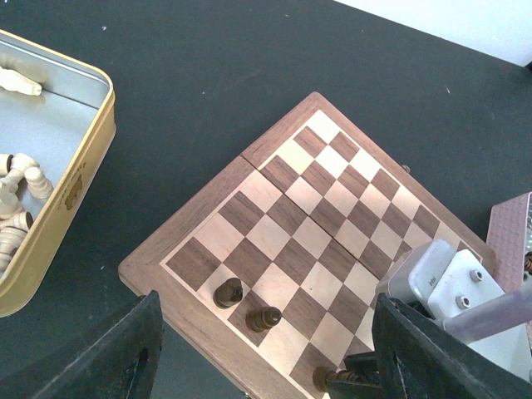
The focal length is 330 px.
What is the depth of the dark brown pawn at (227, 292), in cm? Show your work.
Real size ≈ 1.6 cm
Edges: (222, 283), (234, 303)
Size in pixels = √((234 - 222)² + (303 - 283)²) = 23 px
Distance from the camera = focal length × real size / size in pixels = 330 × 1.6 / 23 = 23.0 cm
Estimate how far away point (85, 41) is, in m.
0.323
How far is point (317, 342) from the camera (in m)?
0.255
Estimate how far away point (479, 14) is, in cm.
61.6
